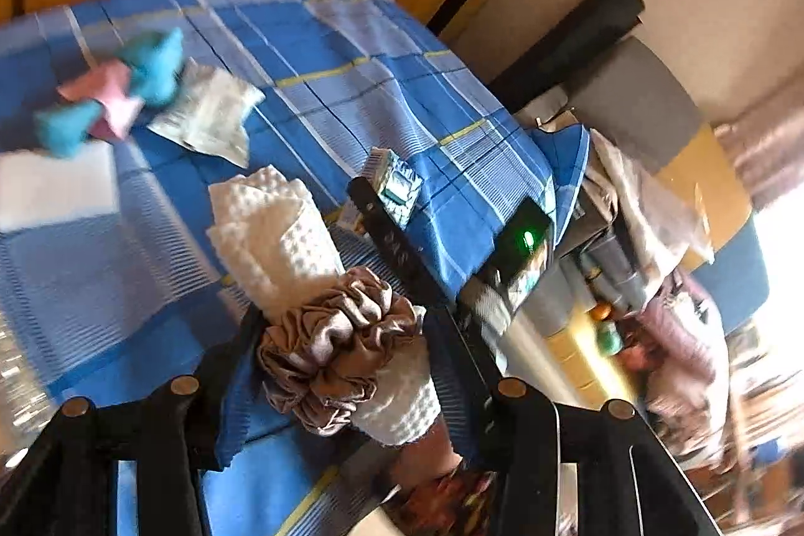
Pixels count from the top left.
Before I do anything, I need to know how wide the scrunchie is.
32 mm
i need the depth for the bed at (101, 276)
215 mm
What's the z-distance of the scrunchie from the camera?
100 mm
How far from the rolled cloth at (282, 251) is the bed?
183 mm
